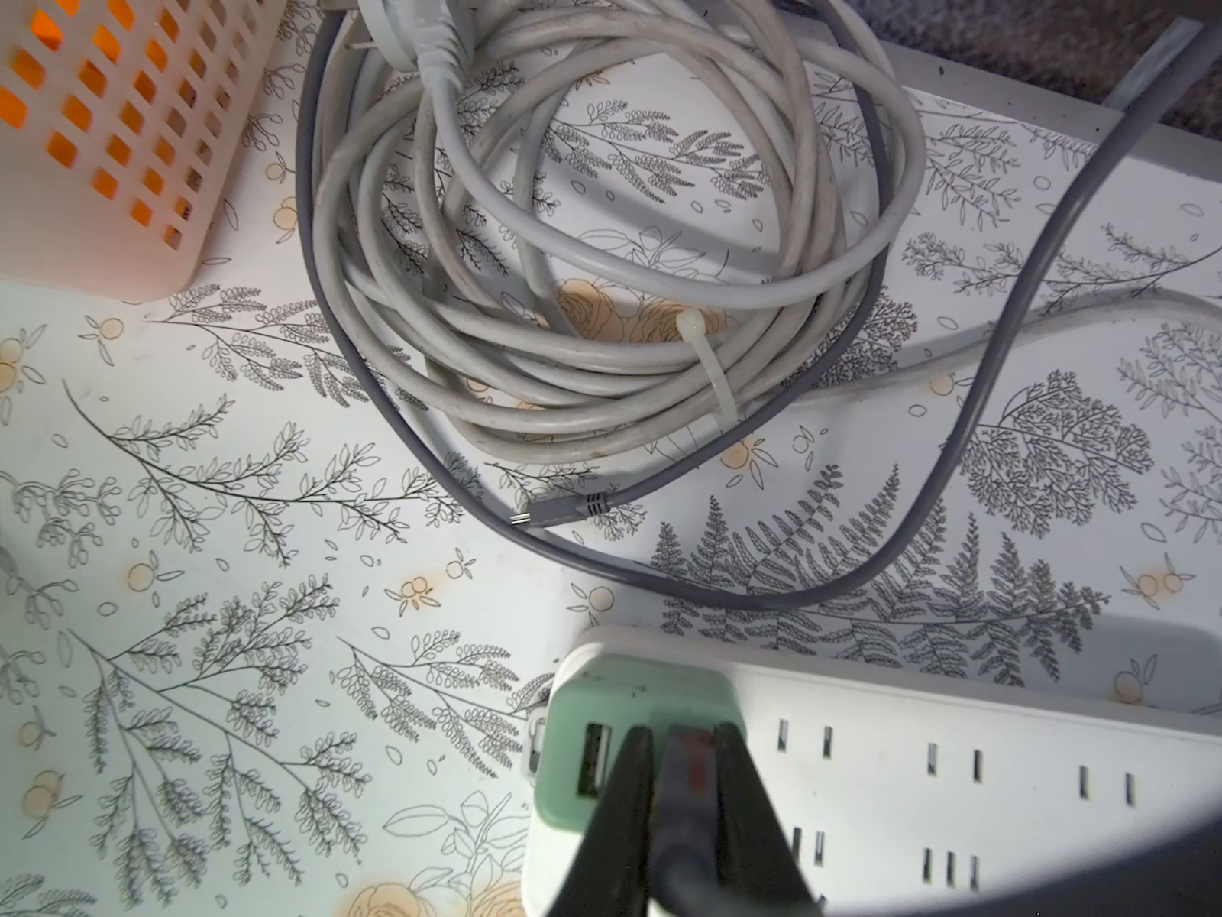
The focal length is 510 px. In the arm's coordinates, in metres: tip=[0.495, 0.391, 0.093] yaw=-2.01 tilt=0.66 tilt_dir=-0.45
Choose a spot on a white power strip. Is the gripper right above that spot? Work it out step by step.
White power strip: at (945, 791)
Where the gripper would land: (678, 755)
Error right in the picture ≈ 0.074 m
Error up in the picture ≈ -0.024 m
Picture right, in the arm's axes = (cos(yaw), sin(yaw)) = (cos(-2.01), sin(-2.01)) = (-0.425, -0.905)
Picture up, in the arm's axes = (-sin(yaw), cos(yaw)) = (0.905, -0.425)
Move = error right × picture right + error up × picture up = 0.074 × (-0.425, -0.905) + (-0.024) × (0.905, -0.425) = (-0.053, -0.057) m
Target = tip + move = (0.495, 0.391) + (-0.053, -0.057) = (0.442, 0.334) m
Length of the move = √((-0.053)² + (-0.057)²) = 0.078 m
Lined up (within 0.02 m)? 0.078 ≥ 0.02, so no
